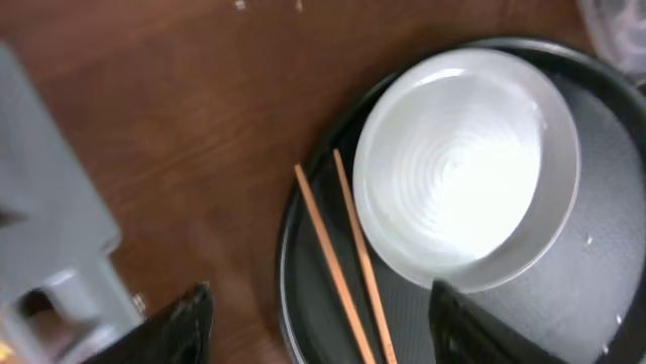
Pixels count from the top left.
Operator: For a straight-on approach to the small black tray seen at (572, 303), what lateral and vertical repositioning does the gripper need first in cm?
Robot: 23.6 cm right, 16.5 cm down
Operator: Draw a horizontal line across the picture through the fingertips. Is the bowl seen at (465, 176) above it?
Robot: yes
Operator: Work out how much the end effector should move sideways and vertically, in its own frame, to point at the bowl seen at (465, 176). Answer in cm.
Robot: 12.0 cm right, 4.4 cm down
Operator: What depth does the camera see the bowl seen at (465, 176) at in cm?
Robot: approximately 27.5 cm
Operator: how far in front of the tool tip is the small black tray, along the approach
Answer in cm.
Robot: approximately 15.5 cm
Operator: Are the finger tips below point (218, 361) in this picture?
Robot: no
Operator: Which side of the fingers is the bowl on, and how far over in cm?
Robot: 12.0 cm right
